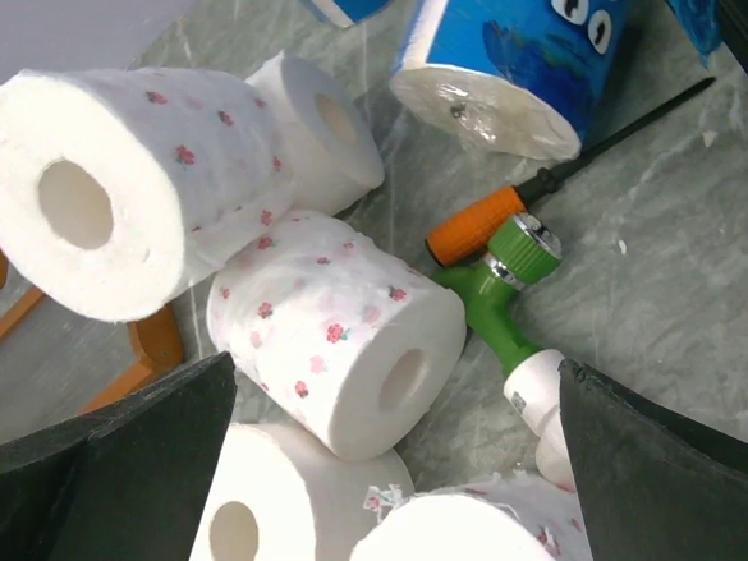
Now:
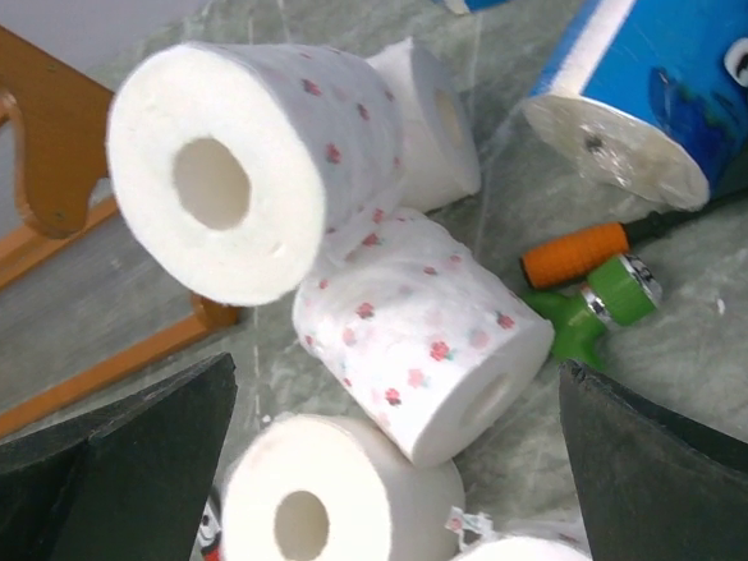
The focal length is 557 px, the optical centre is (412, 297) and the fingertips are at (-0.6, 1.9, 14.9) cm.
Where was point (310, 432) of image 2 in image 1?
[235, 441]
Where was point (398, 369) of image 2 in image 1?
[301, 360]
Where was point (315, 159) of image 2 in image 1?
[160, 160]
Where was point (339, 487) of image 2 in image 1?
[265, 491]
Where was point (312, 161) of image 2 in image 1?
[158, 162]
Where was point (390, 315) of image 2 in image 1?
[287, 308]
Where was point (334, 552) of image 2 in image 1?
[264, 557]
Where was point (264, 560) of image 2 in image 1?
out of view
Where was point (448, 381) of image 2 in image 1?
[345, 360]
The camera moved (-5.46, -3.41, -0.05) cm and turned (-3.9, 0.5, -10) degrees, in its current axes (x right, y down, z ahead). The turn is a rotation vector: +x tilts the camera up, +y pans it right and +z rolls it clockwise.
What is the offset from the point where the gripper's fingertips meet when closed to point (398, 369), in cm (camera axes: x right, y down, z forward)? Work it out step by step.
Match in image 1: (301, 360)
Lens distortion: small
With the camera's turn undone = (301, 360) rotated by (3.9, -0.5, 10) degrees = (290, 302)
Parallax in x = 290 - 398 = -108 px
Pixels from centre = 290 - 412 = -122 px
Depth = (focal length * move right - pixels from centre * move ahead) / parallax = (557 * (-5.46) - (-122) * (-0.05)) / (-108) = (-3041.22 - 6.1) / (-108) = -3047.32 / (-108) = 28.2 cm
Right of the camera = (x - centre x) * depth / focal length = (398 - 412) * 28.2 / 557 = -0.7 cm
Down from the camera = (y - centre y) * depth / focal length = (369 - 297) * 28.2 / 557 = 3.6 cm
Offset = (right, down, depth) - fingertips = (-0.7, 3.6, 28.2) - (-0.6, 1.9, 14.9) = (-0.1, 1.7, 13.3) cm
Between the fingers? no
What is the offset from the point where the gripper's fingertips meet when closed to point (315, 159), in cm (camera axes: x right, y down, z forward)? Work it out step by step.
Match in image 1: (160, 160)
Lens distortion: small
With the camera's turn undone = (160, 160) rotated by (3.9, -0.5, 10) degrees = (180, 75)
Parallax in x = 180 - 315 = -135 px
Pixels from centre = 180 - 412 = -232 px
Depth = (focal length * move right - pixels from centre * move ahead) / parallax = (557 * (-5.46) - (-232) * (-0.05)) / (-135) = (-3041.22 - 11.6) / (-135) = -3052.82 / (-135) = 22.6 cm
Right of the camera = (x - centre x) * depth / focal length = (315 - 412) * 22.6 / 557 = -3.9 cm
Down from the camera = (y - centre y) * depth / focal length = (159 - 297) * 22.6 / 557 = -5.6 cm
Offset = (right, down, depth) - fingertips = (-3.9, -5.6, 22.6) - (-0.6, 1.9, 14.9) = (-3.3, -7.5, 7.7) cm
Between the fingers? no
